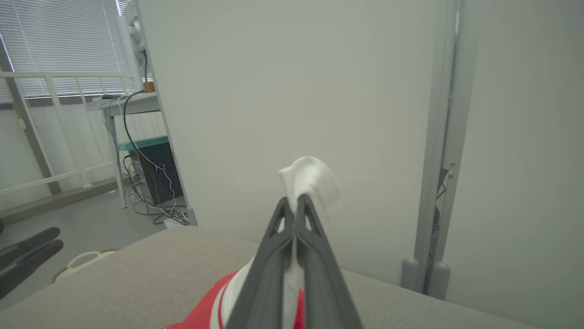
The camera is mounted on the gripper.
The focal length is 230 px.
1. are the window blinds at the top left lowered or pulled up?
The blinds are lowered over the window.
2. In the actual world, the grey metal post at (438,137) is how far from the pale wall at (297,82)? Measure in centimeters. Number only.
37.3
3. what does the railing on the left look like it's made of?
White-painted metal
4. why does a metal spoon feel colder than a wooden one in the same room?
Metal conducts heat away from your hand faster than wood does.
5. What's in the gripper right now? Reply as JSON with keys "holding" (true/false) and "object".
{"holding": true, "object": "red and white cloth"}
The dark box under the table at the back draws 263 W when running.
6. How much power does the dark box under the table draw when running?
263 W
